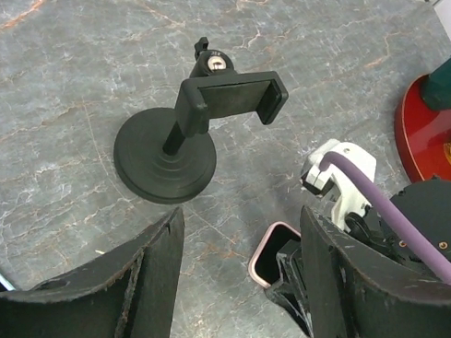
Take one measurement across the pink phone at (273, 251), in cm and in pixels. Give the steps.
True size ≈ 7.8 cm
Edge pixels: (257, 282), (289, 224)
Size in the image = sqrt((289 - 257)^2 + (282 - 224)^2) = 66 px
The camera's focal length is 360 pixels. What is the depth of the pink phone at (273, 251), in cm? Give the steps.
Distance = focal length * true size / size in the image = 360 * 7.8 / 66 = 42.5 cm
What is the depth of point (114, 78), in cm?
41.4
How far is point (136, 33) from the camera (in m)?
0.447
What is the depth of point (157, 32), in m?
0.460
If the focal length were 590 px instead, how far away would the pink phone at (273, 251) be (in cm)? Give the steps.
Distance = focal length * true size / size in the image = 590 * 7.8 / 66 = 69.7 cm
